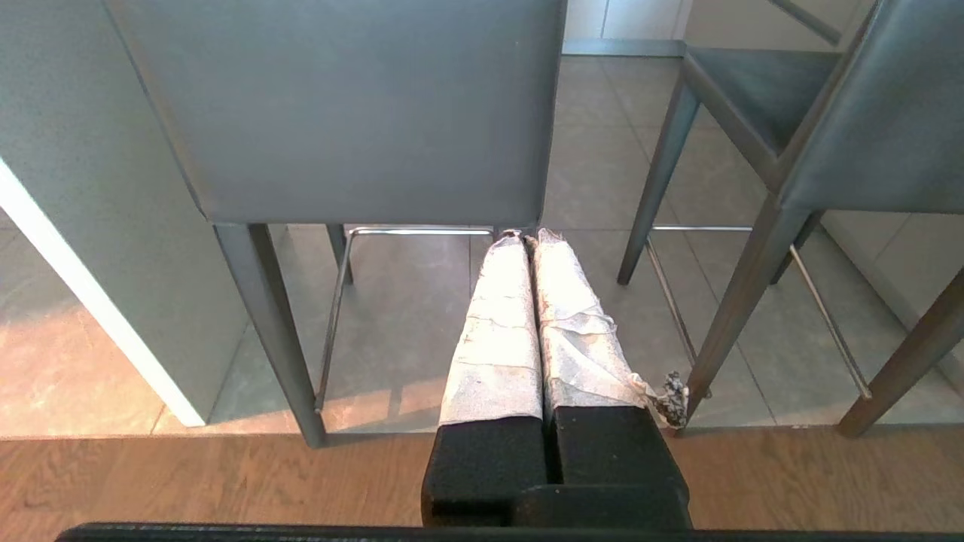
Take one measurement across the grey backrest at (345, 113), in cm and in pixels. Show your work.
Physical span ≈ 35.4 cm
Endpoints: (157, 113), (553, 113)
Apparent span = 553 - 157 = 396 px
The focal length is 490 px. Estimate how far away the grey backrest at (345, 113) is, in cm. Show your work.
Distance = focal length × physical span / apparent span = 490 × 35.4 / 396 = 43.8 cm
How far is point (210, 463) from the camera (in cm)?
86.7
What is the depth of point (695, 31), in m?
2.016
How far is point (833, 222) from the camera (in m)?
1.288
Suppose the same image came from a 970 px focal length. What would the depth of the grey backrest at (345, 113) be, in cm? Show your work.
Distance = focal length × physical span / apparent span = 970 × 35.4 / 396 = 86.7 cm
